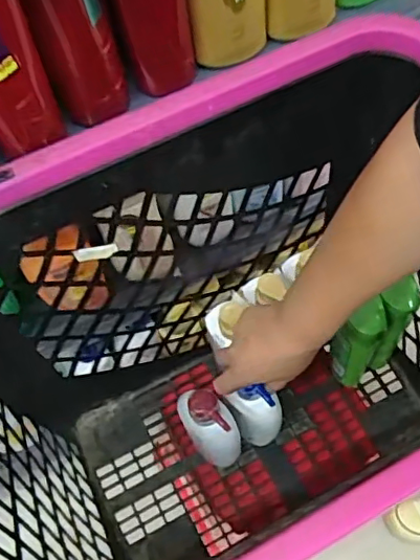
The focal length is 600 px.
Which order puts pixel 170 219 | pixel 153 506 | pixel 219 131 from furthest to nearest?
pixel 153 506 → pixel 170 219 → pixel 219 131

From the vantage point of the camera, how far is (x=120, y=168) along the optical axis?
0.545 m

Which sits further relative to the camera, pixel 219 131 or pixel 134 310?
pixel 134 310

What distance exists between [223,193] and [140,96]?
14.0 centimetres

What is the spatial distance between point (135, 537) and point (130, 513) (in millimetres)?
32

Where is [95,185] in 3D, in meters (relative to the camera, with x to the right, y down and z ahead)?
(-0.098, -0.081, 0.543)

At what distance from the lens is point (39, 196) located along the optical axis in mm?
519

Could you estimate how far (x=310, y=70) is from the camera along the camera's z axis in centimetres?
55.6

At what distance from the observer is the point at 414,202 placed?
38.4cm

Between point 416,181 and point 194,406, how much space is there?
0.363 m

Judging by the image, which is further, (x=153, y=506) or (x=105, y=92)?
(x=153, y=506)

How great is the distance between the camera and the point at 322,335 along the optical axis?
525 millimetres

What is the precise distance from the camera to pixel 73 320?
664 mm

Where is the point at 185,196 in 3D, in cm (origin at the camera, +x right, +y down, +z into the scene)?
(-2.2, -8.1, 60.7)

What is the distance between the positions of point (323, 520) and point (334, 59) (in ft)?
1.326

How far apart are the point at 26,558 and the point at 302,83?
0.486 meters

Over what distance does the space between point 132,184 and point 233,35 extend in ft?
0.720

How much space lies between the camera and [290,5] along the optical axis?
65.1cm

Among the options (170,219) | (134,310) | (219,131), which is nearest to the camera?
(219,131)

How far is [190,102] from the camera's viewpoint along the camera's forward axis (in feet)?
1.723

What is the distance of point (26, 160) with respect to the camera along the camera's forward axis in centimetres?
50.2

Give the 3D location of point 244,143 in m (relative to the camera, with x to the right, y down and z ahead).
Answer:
(0.035, -0.128, 0.583)

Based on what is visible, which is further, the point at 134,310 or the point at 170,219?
the point at 134,310
